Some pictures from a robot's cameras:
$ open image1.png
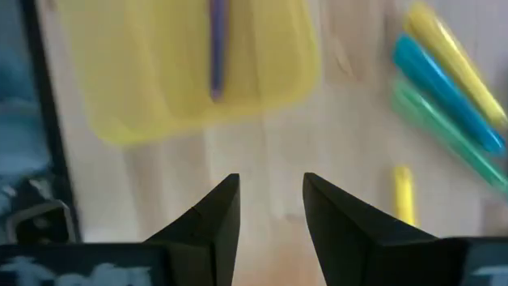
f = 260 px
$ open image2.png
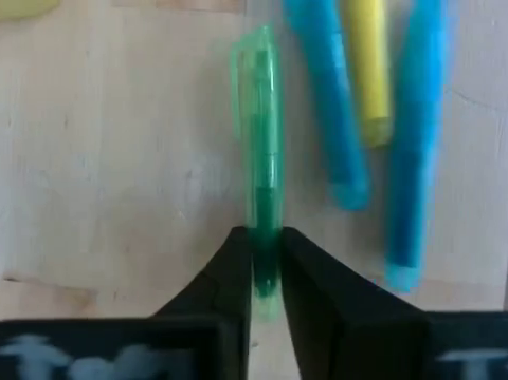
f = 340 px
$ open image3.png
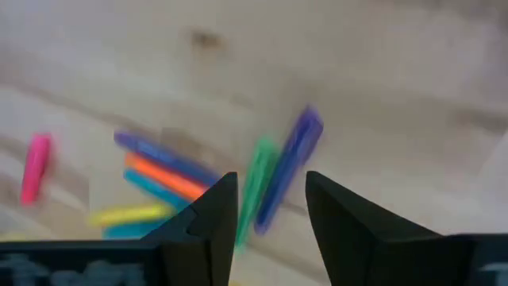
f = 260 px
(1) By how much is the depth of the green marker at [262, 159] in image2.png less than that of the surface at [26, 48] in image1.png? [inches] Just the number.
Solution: 5.2
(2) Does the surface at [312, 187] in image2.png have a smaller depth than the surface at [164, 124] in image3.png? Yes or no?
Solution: Yes
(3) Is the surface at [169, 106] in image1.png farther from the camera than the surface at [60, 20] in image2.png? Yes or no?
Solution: Yes
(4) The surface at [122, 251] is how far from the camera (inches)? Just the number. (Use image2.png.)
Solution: 4.2
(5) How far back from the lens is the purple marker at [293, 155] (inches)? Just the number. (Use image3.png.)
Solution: 5.5
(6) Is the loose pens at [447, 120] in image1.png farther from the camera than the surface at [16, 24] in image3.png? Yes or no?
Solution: No
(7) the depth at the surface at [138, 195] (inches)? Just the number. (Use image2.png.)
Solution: 4.1
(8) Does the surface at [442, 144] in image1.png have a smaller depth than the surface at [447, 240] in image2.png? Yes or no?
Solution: No
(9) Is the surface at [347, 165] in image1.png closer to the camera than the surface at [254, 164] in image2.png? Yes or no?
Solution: No
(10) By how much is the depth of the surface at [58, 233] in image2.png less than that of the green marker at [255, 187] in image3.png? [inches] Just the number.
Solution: 1.9
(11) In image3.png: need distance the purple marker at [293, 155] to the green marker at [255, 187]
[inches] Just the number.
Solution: 1.2
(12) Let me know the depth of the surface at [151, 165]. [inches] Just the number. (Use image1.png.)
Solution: 8.5
